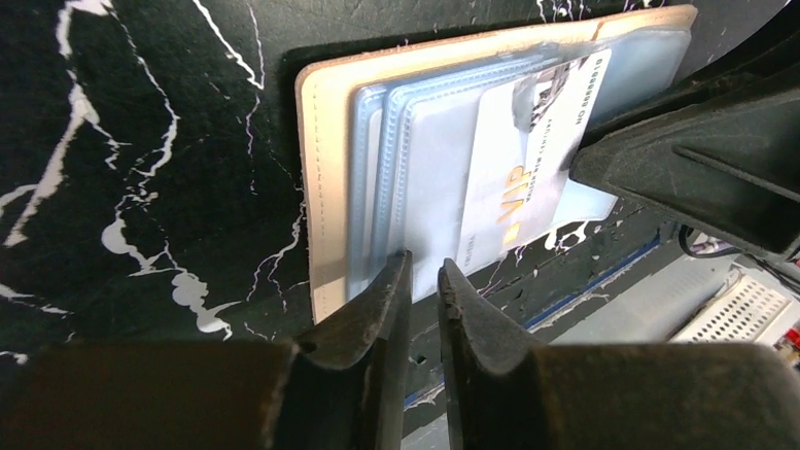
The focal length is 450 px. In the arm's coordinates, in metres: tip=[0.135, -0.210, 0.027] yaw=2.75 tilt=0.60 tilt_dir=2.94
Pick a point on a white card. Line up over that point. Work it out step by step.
White card: at (524, 172)
Spot straight below the gripper: (414, 251)
Error right in the picture: about 0.048 m
Error up in the picture: about 0.013 m
Picture right, in the arm's axes = (cos(yaw), sin(yaw)) = (cos(2.75), sin(2.75)) = (-0.924, 0.382)
Picture up, in the arm's axes = (-sin(yaw), cos(yaw)) = (-0.382, -0.924)
Move = error right * picture right + error up * picture up = 0.048 * (-0.924, 0.382) + 0.013 * (-0.382, -0.924) = (-0.049, 0.006) m
Target = tip + move = (0.135, -0.210) + (-0.049, 0.006) = (0.086, -0.204) m
Length of the move = sqrt((-0.049)^2 + 0.006^2) = 0.049 m
Lined up before moving (within 0.02 m)? 0.049 >= 0.02, so no
